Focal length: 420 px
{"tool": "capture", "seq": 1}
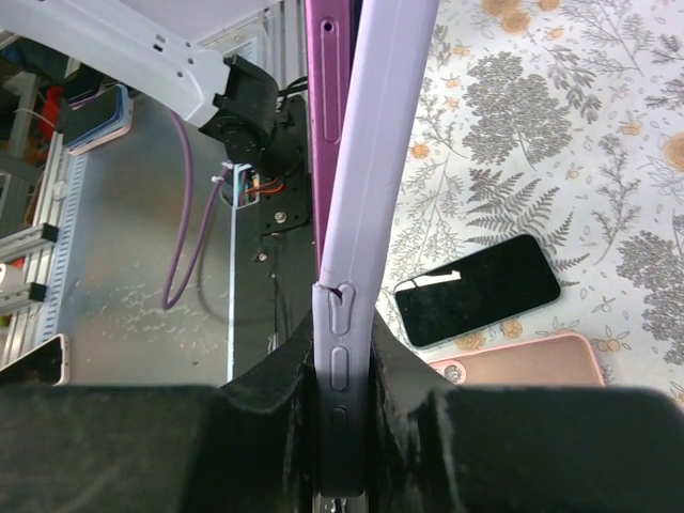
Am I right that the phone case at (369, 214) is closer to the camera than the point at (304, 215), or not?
yes
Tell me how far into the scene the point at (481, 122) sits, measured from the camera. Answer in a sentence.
Relative to the camera, the point at (481, 122) sits at a depth of 45.9cm.
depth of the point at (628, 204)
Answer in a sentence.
From where the picture was taken, the point at (628, 204) is about 37.3cm away.
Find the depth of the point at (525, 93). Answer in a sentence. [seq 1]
The range from the camera to the point at (525, 93) is 44.8cm.
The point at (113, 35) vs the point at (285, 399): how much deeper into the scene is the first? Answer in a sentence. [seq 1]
The difference in camera distance, the point at (113, 35) minus the point at (285, 399), is 28.2cm.
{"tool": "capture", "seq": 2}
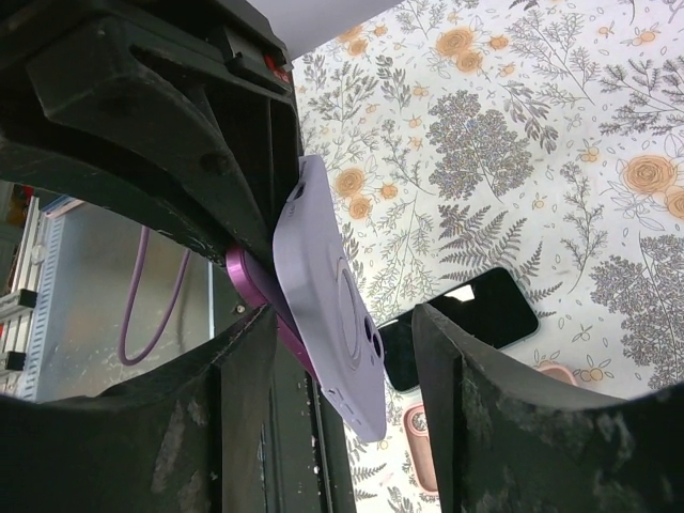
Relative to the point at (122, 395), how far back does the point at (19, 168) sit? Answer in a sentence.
The depth of the point at (19, 168) exceeds that of the point at (122, 395) by 3.1cm.
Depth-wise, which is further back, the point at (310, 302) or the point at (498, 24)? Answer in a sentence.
As for the point at (310, 302) and the point at (498, 24), the farther away is the point at (498, 24).
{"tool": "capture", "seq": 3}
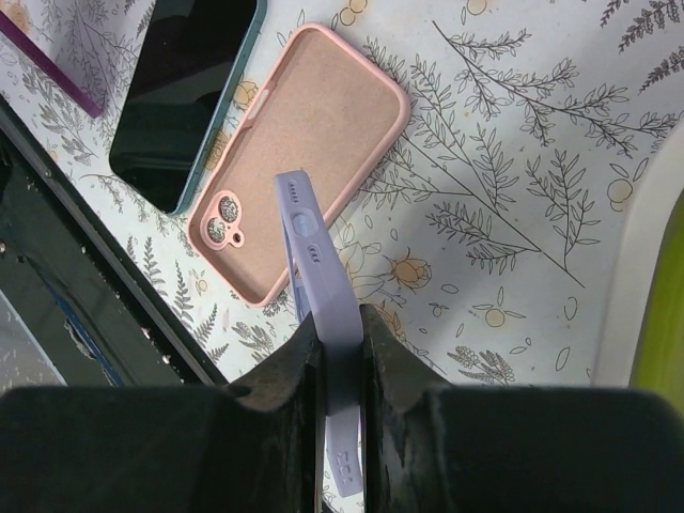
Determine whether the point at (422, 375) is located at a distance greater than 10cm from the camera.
no
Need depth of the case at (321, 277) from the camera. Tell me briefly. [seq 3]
Measured from the camera, the case at (321, 277) is 11.4cm away.
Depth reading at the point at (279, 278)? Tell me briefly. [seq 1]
The depth of the point at (279, 278) is 50.0cm.
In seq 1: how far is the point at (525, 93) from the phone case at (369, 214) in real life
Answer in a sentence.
Measured in 3D, the distance from the phone case at (369, 214) to the point at (525, 93) is 45.0cm.
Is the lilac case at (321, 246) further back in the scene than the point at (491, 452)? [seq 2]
yes
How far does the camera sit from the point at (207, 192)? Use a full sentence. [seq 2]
The distance between the camera and the point at (207, 192) comes out to 12.8cm.
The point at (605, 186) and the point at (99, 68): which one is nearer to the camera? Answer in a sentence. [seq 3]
From the camera's viewpoint, the closer of the point at (605, 186) and the point at (99, 68) is the point at (605, 186).
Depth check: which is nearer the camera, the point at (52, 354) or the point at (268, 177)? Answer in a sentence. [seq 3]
In the depth comparison of the point at (52, 354) and the point at (268, 177), the closer one is the point at (268, 177).
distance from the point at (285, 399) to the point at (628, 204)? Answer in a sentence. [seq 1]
The vector from the point at (285, 399) to the point at (628, 204) has a length of 41.1cm.
